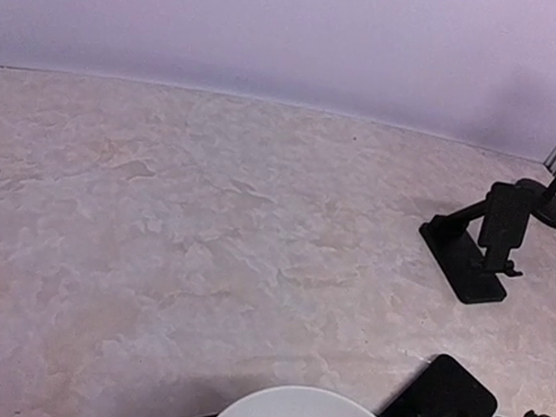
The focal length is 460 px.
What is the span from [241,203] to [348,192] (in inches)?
5.44

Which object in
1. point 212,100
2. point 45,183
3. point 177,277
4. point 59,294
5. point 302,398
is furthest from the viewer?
point 212,100

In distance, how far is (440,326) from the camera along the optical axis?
15.92 inches

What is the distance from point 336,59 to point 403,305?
0.391 metres

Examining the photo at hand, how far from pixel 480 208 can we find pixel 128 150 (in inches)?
14.67

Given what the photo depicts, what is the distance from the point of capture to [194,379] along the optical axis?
11.74 inches

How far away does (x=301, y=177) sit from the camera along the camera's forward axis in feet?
1.718

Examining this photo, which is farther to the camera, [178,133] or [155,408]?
[178,133]

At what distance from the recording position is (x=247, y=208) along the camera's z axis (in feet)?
1.489

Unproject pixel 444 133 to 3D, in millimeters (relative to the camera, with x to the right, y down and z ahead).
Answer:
(297, -136, 787)

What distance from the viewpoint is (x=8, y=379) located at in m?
0.251

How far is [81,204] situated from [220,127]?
0.217 m

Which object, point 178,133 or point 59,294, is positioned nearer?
point 59,294

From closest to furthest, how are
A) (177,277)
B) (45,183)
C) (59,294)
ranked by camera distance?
(59,294) < (177,277) < (45,183)

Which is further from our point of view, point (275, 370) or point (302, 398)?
point (275, 370)

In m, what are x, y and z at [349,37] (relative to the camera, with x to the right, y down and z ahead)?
(0.100, -0.247, 0.630)

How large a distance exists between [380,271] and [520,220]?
0.157 m

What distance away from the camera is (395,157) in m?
0.634

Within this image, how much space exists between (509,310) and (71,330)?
0.428 metres

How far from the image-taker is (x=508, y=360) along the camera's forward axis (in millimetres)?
392

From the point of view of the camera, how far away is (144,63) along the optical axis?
59.7 cm

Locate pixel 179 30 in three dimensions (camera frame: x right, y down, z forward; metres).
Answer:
(-0.133, -0.236, 0.577)

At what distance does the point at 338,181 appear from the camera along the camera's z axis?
541 millimetres
